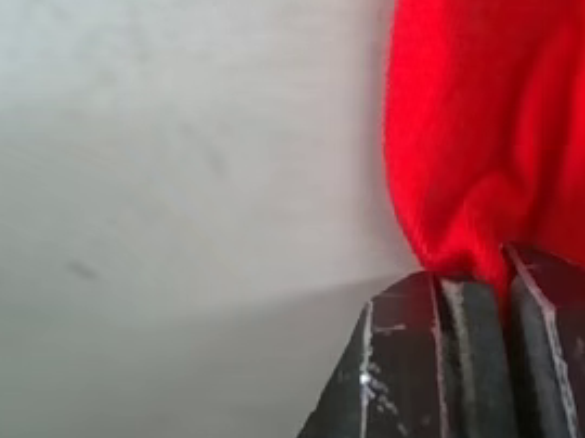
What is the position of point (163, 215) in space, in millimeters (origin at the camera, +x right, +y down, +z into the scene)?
(-14, 0, 97)

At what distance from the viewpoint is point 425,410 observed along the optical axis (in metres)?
0.063

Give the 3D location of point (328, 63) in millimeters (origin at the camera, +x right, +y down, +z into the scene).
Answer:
(4, -18, 101)

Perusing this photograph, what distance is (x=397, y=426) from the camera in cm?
6.2

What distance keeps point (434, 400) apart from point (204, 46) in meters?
0.053

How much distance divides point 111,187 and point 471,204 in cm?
3.9

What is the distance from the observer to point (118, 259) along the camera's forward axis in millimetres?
96

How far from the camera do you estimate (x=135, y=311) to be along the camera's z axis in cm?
9.5

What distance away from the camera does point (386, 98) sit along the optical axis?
0.328 feet

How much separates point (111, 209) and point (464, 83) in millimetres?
41

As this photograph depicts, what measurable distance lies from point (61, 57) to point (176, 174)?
1.8cm

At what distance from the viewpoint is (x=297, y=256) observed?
0.099m

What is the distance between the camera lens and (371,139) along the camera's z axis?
0.101m

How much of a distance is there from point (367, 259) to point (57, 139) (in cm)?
3.7

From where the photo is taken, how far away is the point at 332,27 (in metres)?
0.102

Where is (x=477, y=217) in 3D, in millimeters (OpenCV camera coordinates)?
(20, 0, 89)

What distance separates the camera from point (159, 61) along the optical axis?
0.099m

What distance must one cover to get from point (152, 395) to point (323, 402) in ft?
0.104
